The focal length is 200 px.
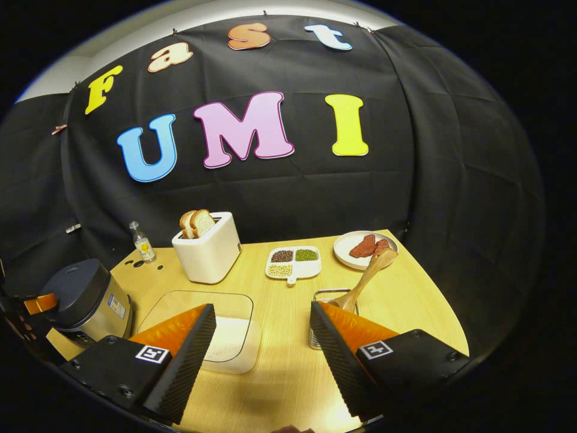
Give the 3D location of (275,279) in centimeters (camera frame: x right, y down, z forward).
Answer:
(-3.1, 19.1, 48.6)

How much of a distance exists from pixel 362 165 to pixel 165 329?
0.84m

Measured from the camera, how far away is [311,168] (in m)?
0.73

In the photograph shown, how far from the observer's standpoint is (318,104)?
64.8 centimetres

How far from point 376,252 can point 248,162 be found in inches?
22.32

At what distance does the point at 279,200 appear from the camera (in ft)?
2.50

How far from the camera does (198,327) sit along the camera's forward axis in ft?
0.29

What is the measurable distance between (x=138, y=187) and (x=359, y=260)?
36.56 inches

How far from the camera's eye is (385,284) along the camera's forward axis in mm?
402

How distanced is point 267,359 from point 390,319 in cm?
25.2

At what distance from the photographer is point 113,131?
1.756 ft

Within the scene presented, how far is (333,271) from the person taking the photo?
49.3 centimetres

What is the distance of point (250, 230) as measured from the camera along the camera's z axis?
2.600ft

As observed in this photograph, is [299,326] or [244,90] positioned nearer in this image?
[299,326]

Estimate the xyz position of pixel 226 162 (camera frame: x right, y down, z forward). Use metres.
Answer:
(-0.230, -0.239, 0.684)

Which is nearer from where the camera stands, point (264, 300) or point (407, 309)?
point (407, 309)

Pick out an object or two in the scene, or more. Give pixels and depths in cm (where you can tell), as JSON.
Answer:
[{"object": "white toaster", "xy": [211, 246], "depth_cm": 45.9}, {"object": "wire chopstick holder", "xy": [325, 297]}, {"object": "wooden table", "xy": [283, 385]}, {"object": "cooker", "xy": [88, 300]}, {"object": "wooden spoon", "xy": [370, 273], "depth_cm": 26.7}, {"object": "small glass bottle", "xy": [142, 240]}]

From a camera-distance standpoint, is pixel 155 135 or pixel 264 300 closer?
pixel 264 300
